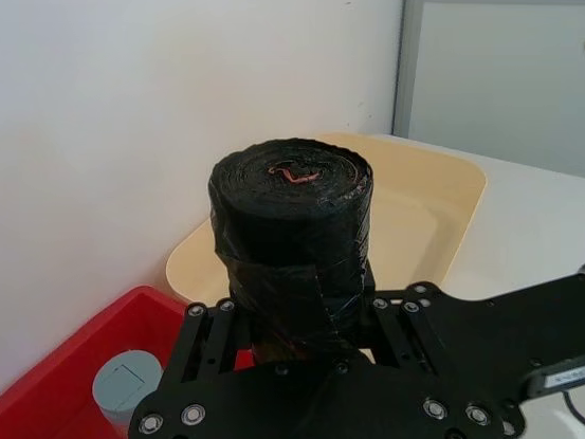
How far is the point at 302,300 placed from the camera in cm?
12.3

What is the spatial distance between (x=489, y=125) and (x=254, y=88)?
695 mm

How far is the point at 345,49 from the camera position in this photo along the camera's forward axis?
0.737 meters

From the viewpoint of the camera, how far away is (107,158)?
0.361 m

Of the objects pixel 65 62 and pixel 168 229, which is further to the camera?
pixel 168 229

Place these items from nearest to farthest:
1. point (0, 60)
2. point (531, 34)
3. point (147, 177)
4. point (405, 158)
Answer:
1. point (0, 60)
2. point (147, 177)
3. point (405, 158)
4. point (531, 34)

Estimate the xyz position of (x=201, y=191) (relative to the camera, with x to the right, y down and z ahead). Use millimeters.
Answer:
(-106, -32, 485)

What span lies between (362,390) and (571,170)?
106.6 cm

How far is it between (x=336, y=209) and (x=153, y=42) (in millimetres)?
334

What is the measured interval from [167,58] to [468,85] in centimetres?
79.5

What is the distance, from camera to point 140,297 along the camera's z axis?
15.56 inches

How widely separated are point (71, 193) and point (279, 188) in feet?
0.916

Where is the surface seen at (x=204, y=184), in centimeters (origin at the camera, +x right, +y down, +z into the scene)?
(-10.3, -4.1, 48.8)

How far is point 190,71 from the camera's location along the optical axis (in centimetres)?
42.4

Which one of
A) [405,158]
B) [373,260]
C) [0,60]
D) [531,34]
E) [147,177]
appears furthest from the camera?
[531,34]

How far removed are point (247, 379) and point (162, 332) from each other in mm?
310

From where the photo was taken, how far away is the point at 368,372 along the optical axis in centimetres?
11.6

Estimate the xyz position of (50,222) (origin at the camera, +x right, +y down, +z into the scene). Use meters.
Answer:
(-0.193, 0.003, 0.327)

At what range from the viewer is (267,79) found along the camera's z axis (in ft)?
1.796

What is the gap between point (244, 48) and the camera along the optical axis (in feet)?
1.612

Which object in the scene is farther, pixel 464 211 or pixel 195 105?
pixel 464 211

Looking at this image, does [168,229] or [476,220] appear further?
[476,220]

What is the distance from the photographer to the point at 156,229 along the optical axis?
0.434 metres
